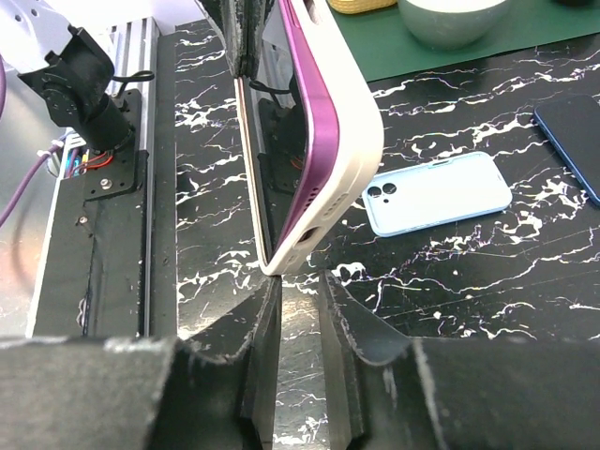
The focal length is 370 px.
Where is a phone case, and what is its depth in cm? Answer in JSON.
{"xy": [463, 187], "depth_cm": 40.6}
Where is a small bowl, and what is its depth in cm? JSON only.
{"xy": [444, 23], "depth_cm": 46.5}
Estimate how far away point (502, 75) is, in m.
0.487
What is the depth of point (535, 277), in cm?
35.2
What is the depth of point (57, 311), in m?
0.402
